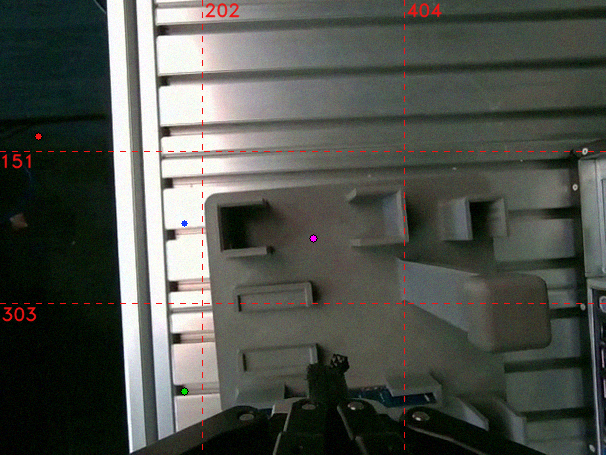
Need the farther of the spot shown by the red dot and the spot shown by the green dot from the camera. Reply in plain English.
Between the spot shown by the green dot and the spot shown by the red dot, the one that lies farther from the camera is the spot shown by the red dot.

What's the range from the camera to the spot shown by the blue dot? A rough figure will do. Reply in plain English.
As far as I can tell, the spot shown by the blue dot is 0.29 meters from the camera.

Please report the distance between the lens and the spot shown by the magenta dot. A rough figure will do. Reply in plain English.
Looking through the camera, the spot shown by the magenta dot is about 0.28 meters away.

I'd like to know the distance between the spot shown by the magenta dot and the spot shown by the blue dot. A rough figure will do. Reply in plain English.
The distance separating the spot shown by the magenta dot and the spot shown by the blue dot is roughly 0.10 meters.

